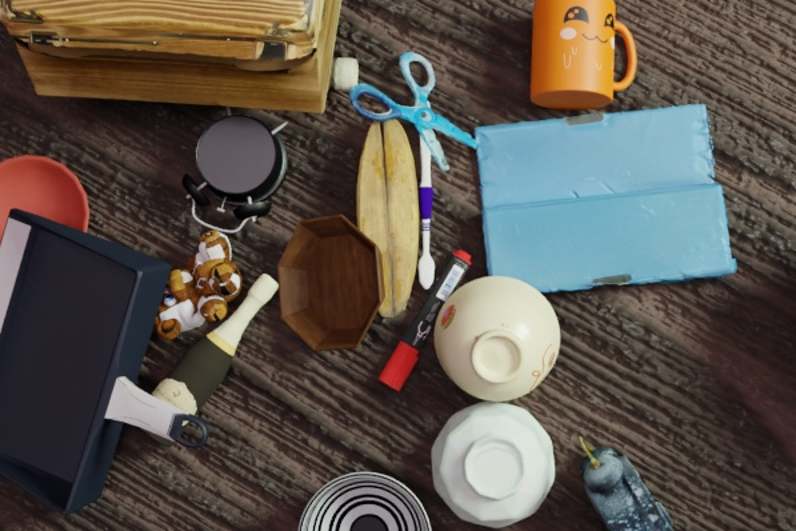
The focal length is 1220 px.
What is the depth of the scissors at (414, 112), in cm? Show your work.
Edges: (409, 51), (470, 147)
Physical size across the view ≈ 10.9 cm
Apparent size = √((470 - 409)² + (147 - 51)²) = 114 px
Depth = focal length · physical size / apparent size = 1220 · 10.9 / 114 = 116.6 cm
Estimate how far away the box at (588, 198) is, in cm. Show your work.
Edges: (481, 215), (722, 191)
Physical size across the view ≈ 23.2 cm
Apparent size = √((722 - 481)² + (215 - 191)²) = 242 px
Depth = focal length · physical size / apparent size = 1220 · 23.2 / 242 = 117.0 cm
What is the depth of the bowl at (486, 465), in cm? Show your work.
Edges: (491, 402), (491, 527)
Physical size across the view ≈ 11.5 cm
Apparent size = 527 - 402 = 125 px
Depth = focal length · physical size / apparent size = 1220 · 11.5 / 125 = 112.2 cm
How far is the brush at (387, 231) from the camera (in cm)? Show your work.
Edges: (387, 120), (387, 318)
Physical size across the view ≈ 18.9 cm
Apparent size = 318 - 120 = 198 px
Depth = focal length · physical size / apparent size = 1220 · 18.9 / 198 = 116.5 cm
